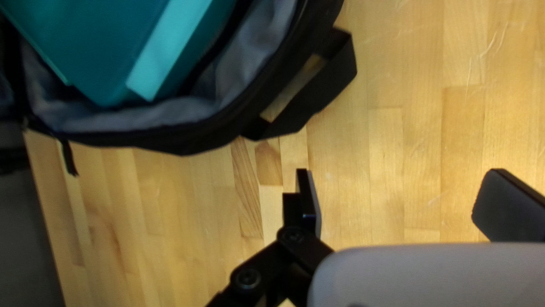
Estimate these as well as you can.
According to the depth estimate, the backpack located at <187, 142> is 208 mm from the camera.
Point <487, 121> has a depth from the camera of 228 mm.
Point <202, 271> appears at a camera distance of 371 mm.
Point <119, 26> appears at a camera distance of 217 mm.
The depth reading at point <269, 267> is 101 mm.
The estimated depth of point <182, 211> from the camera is 363 mm.
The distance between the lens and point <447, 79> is 232 mm.
